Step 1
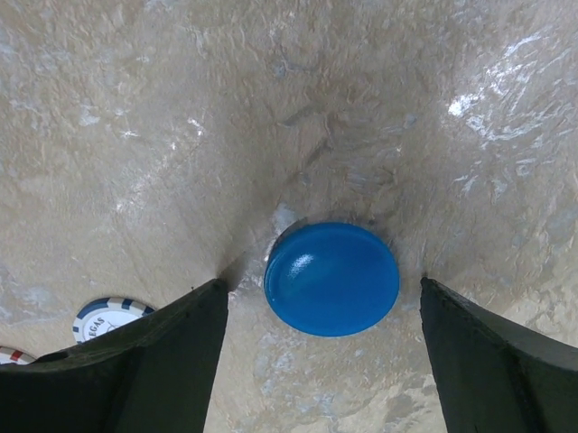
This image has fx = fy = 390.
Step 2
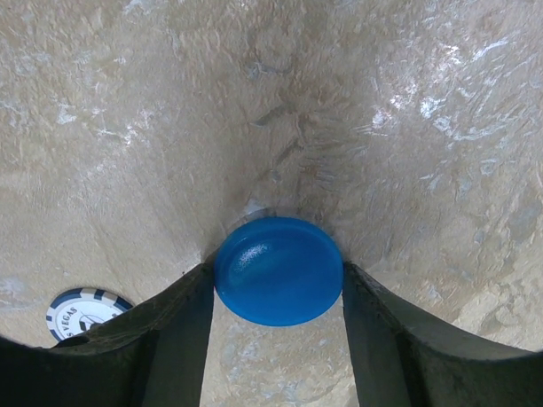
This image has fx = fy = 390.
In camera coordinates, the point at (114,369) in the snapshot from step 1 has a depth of 0.071 m.
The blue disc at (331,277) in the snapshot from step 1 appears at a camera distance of 0.141 m.
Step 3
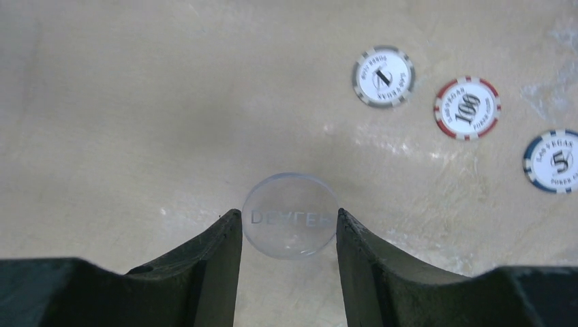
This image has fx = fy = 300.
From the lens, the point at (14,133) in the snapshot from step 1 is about 0.131 m away.
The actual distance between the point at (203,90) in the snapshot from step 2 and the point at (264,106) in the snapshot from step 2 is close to 0.019 m.
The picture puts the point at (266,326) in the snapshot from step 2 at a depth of 0.166 m.
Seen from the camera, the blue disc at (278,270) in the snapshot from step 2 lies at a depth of 0.142 m.
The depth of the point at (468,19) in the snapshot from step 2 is 0.106 m.
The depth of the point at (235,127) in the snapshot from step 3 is 0.210 m.
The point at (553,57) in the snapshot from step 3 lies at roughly 0.182 m from the camera.
